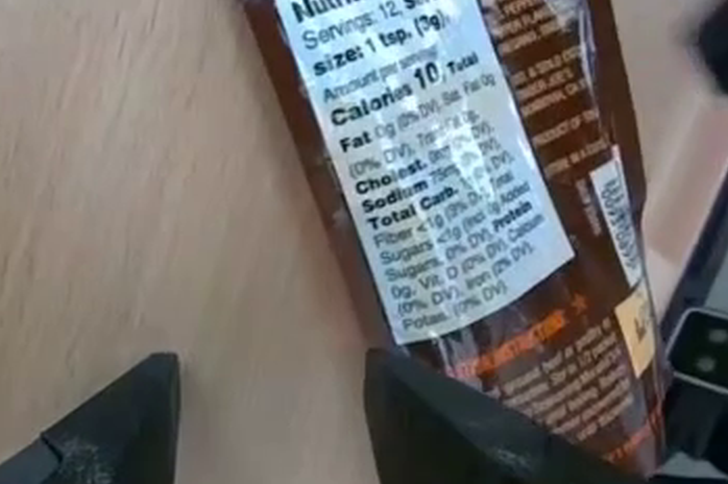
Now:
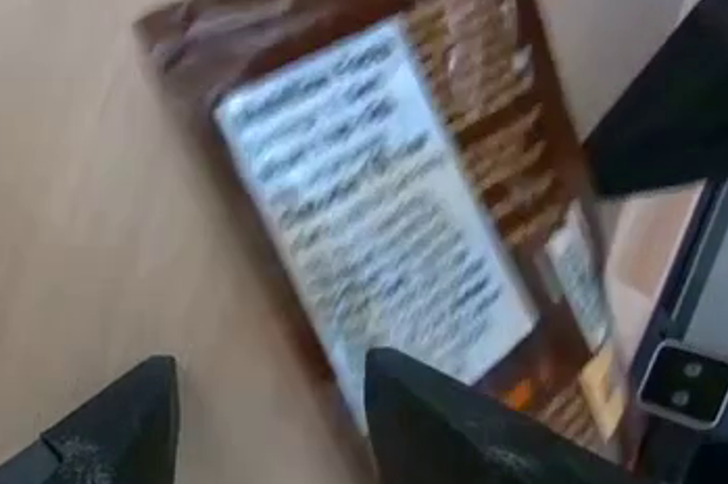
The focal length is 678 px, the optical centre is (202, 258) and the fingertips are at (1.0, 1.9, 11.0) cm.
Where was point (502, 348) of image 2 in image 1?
[543, 271]
